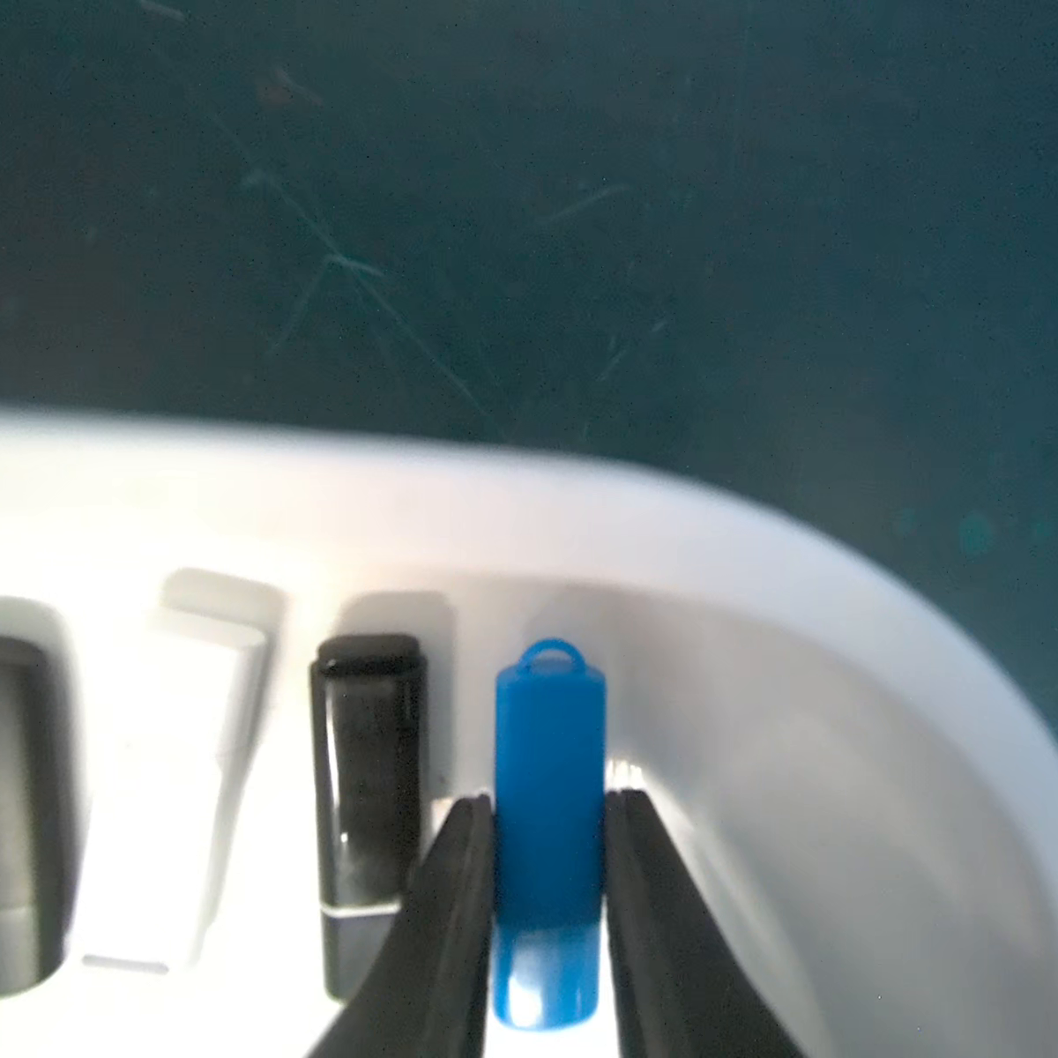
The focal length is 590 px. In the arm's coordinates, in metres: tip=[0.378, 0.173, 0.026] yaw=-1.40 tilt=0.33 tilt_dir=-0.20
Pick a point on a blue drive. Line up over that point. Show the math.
Blue drive: at (550, 692)
Where the gripper would land: (536, 846)
Error right in the image: about 0.002 m
Error up in the image: about 0.027 m
Image right, in the arm's axes = (cos(yaw), sin(yaw)) = (cos(-1.40), sin(-1.40)) = (0.170, -0.985)
Image up, in the arm's axes = (-sin(yaw), cos(yaw)) = (0.985, 0.170)
Move = error right * image right + error up * image up = 0.002 * (0.170, -0.985) + 0.027 * (0.985, 0.170) = (0.027, 0.003) m
Goal = tip + move = (0.378, 0.173) + (0.027, 0.003) = (0.405, 0.176) m
Distance to move = sqrt(0.027^2 + 0.003^2) = 0.027 m
Lined up before moving (within 0.02 m)? 0.027 >= 0.02, so no
